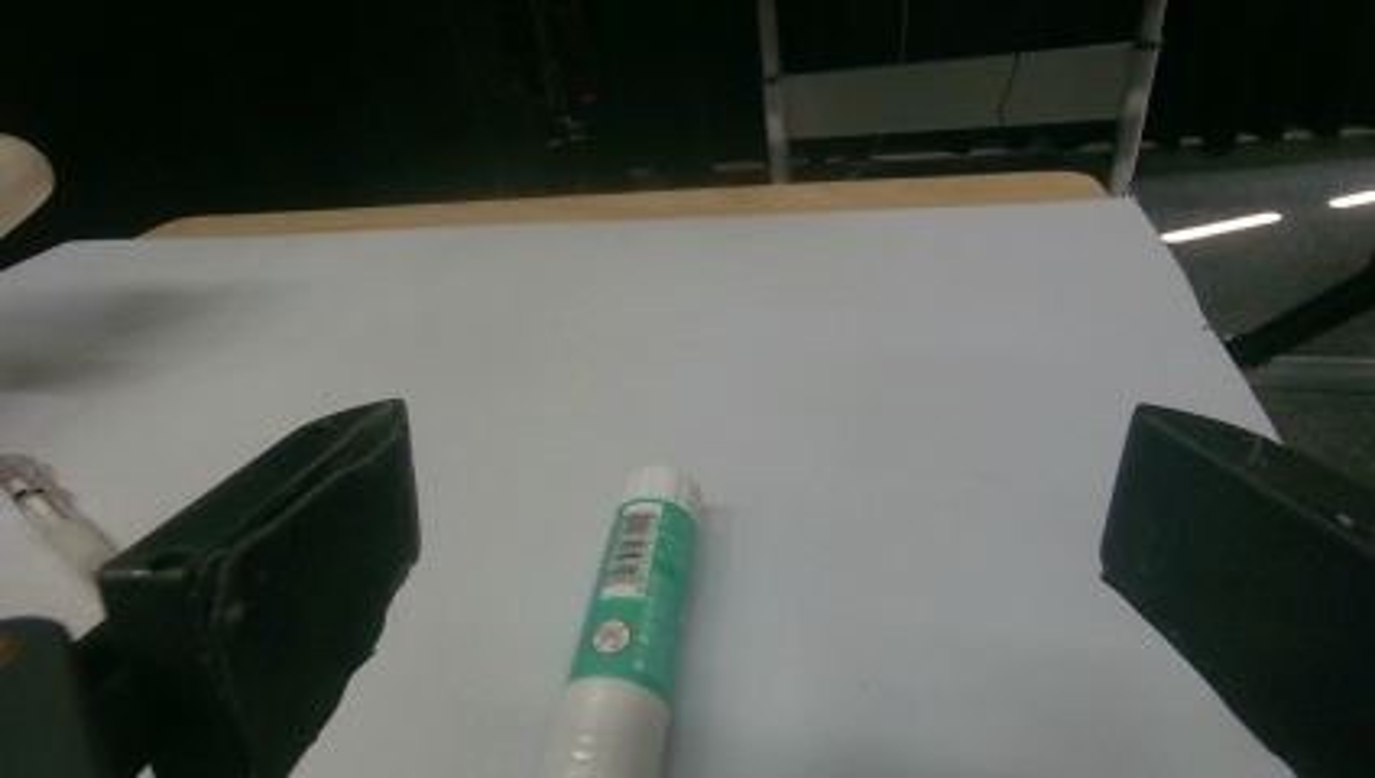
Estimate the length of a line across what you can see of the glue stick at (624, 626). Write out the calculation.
Real size: about 2.3 cm
Opposite edges: (589, 617), (680, 642)
Size in pixels = sqrt((680 - 589)^2 + (642 - 617)^2) = 94 px
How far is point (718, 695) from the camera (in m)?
0.18
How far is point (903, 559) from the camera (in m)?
0.20
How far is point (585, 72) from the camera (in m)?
1.85
